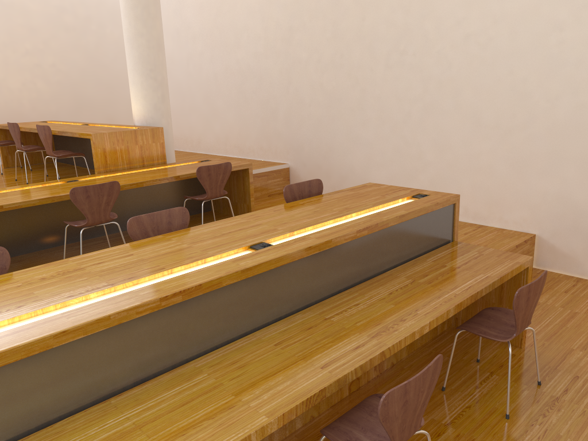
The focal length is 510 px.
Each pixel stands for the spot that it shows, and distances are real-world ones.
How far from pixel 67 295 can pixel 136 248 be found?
584 millimetres

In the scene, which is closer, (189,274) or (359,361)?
(359,361)

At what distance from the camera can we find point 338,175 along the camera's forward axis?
6062mm

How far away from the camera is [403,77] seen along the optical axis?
5.16 meters

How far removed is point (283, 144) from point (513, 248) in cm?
334

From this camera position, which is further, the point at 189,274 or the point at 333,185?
the point at 333,185

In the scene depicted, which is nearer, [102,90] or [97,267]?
[97,267]

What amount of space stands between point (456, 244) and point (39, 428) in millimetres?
2626

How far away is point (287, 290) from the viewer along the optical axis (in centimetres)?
241

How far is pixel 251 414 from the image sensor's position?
5.62 feet

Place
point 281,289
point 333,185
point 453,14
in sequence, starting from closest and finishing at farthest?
point 281,289
point 453,14
point 333,185

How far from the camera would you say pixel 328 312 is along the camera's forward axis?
2.46 meters

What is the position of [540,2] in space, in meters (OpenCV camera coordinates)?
(1.99, -1.76, 4.12)

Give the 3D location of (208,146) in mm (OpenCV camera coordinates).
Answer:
(-1327, -1140, 7870)

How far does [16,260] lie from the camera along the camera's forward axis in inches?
170

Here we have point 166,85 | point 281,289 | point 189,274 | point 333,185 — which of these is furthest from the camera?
point 333,185

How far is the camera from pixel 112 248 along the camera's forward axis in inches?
99.8

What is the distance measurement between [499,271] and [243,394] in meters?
1.75

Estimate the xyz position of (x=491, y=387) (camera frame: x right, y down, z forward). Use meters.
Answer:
(1.10, 0.93, 2.84)

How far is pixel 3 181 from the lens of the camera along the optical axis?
605 centimetres

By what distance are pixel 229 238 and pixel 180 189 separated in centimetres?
304

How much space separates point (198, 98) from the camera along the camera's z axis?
7.78 meters

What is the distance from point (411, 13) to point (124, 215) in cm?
346
